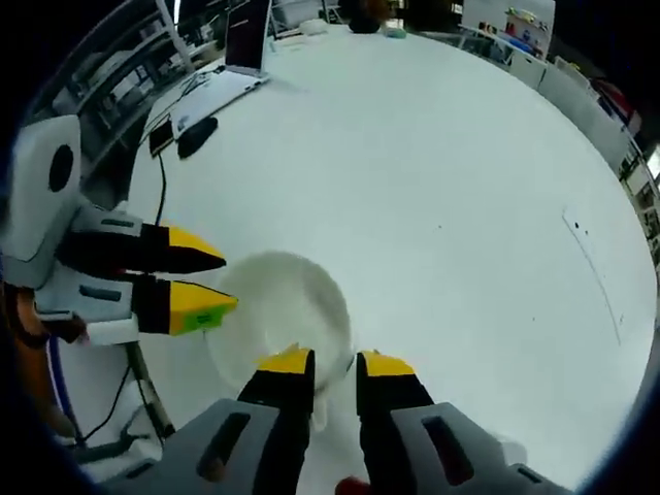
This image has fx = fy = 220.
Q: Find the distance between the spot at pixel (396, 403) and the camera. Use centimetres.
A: 5.8
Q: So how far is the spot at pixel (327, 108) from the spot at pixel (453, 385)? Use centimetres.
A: 39.8
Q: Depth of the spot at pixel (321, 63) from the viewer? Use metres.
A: 0.407
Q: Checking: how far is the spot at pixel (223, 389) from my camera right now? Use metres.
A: 0.161
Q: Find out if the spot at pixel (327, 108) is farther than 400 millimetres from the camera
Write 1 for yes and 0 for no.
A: 0
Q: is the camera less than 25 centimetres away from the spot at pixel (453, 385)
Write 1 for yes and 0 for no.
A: 1
